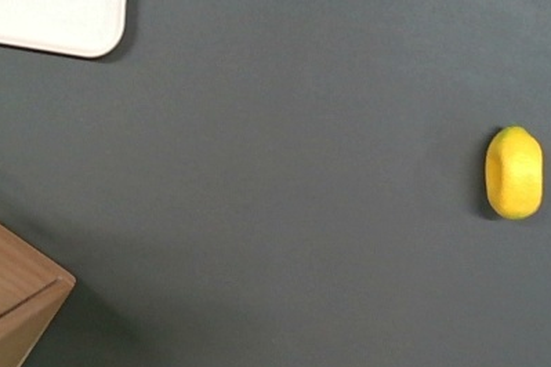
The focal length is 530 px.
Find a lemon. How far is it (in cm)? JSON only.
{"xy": [513, 163], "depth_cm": 47.0}
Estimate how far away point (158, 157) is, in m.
0.528
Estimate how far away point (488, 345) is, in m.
0.571
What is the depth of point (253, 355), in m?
0.586
